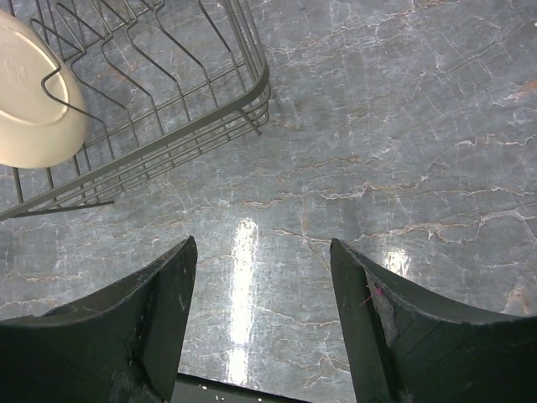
What distance lies between the rack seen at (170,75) and the tips of the gripper?
The gap is 271mm.
What's the distance from the claw tips to the cream round plate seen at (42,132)?
I'd put it at 234mm.
